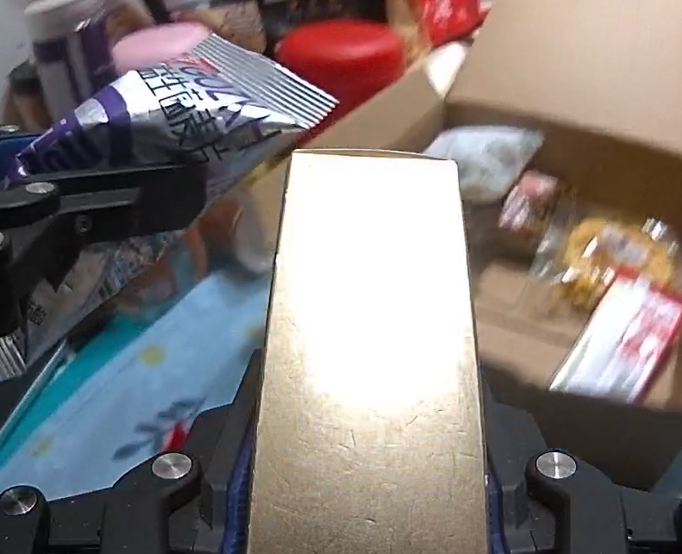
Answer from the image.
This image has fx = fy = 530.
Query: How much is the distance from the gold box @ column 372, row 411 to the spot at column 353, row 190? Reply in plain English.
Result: Best guess: 0.046 m.
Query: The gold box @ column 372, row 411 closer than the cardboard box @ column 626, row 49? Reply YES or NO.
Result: YES
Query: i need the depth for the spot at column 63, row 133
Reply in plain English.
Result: Close to 0.120 m.
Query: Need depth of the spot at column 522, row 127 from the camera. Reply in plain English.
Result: Around 0.399 m.
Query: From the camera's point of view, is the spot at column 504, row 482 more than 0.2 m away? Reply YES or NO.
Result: NO
